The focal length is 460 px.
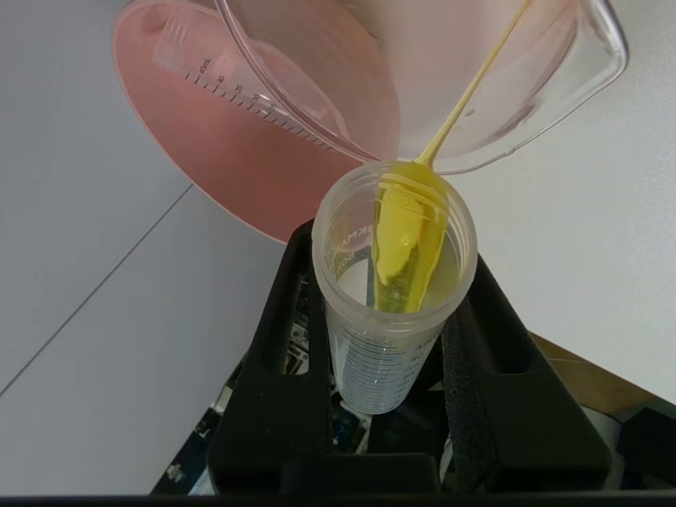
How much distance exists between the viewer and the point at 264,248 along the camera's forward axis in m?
0.655

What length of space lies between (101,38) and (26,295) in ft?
0.600

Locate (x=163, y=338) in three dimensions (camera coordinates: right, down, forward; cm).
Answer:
(-19.8, 9.6, 51.6)

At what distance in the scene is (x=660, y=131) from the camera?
18.5 centimetres

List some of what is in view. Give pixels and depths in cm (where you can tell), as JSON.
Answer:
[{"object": "pink bowl", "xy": [212, 148], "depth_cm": 27.8}, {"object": "beaker", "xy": [557, 84]}, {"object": "thin yellow stream", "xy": [465, 92]}]

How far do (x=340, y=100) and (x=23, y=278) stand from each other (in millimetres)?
273

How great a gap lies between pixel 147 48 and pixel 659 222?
10.41 inches

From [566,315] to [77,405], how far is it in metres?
0.437

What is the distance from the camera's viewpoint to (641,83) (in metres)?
0.175

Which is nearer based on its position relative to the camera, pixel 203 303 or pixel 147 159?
pixel 147 159

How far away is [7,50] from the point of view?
0.767 feet

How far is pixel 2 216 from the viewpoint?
277 millimetres

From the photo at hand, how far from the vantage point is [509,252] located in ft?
0.992

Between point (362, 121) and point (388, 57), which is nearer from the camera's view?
point (362, 121)

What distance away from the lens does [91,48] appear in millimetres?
275

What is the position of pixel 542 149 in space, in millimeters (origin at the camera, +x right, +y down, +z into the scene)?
(102, -52, 224)

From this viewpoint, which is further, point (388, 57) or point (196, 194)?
point (196, 194)

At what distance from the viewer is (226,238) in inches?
21.35
